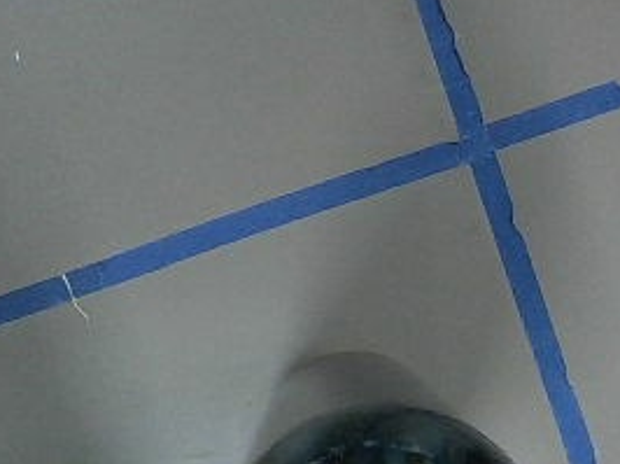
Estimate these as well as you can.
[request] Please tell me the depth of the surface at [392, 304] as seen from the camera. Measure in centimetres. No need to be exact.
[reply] 38 cm
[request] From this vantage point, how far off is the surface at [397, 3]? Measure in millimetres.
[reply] 392 mm
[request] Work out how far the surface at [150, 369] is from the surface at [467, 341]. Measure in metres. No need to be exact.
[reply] 0.11 m
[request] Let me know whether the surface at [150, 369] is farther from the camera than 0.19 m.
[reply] Yes
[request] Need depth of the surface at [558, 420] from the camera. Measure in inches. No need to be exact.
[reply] 15 in
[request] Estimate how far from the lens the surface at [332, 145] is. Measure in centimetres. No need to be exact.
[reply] 39 cm
